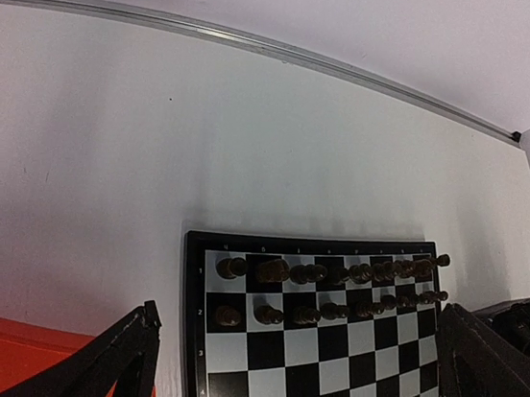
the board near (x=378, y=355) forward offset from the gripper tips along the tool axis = 10 cm
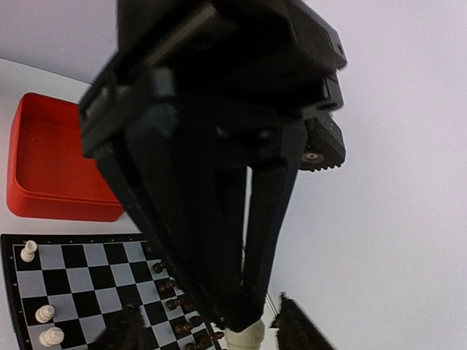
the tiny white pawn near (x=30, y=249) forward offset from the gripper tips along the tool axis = 12 cm
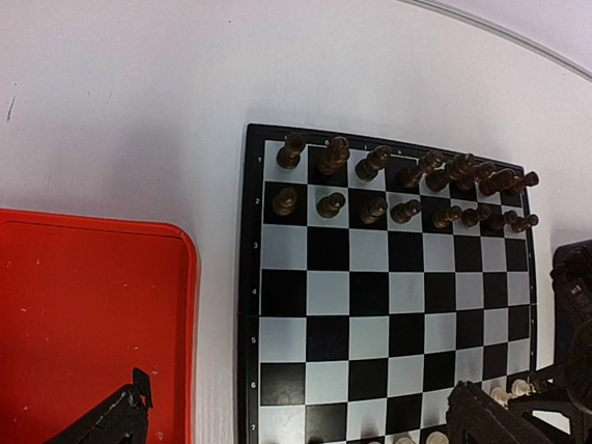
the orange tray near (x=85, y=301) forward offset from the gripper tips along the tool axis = 12 cm
